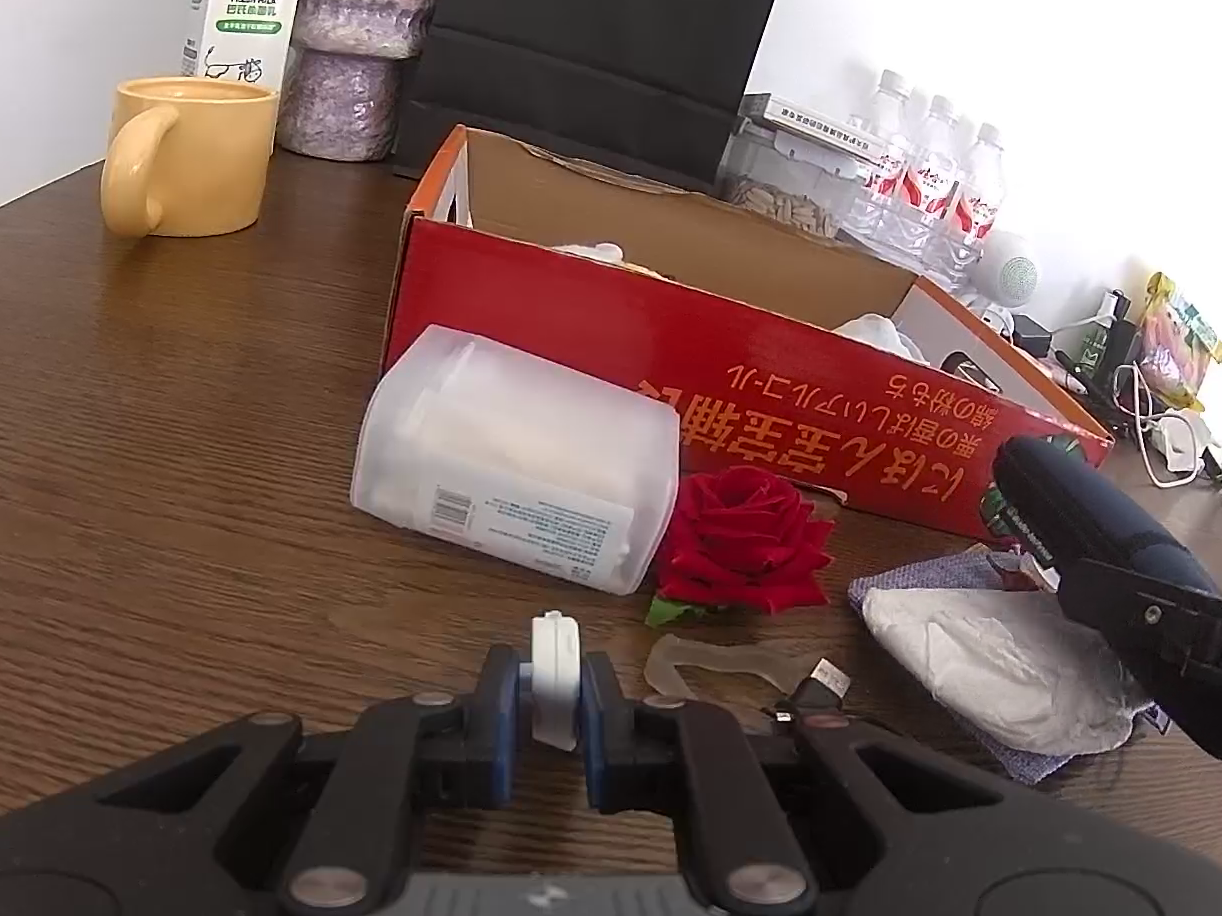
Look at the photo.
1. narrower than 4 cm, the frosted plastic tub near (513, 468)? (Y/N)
N
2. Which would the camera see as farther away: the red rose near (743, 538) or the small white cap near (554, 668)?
the red rose
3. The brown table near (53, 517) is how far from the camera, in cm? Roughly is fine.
roughly 17 cm
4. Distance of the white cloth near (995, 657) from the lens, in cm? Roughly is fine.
roughly 18 cm
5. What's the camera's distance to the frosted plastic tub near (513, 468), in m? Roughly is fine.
roughly 0.19 m
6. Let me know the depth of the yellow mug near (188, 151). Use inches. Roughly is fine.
roughly 13 in
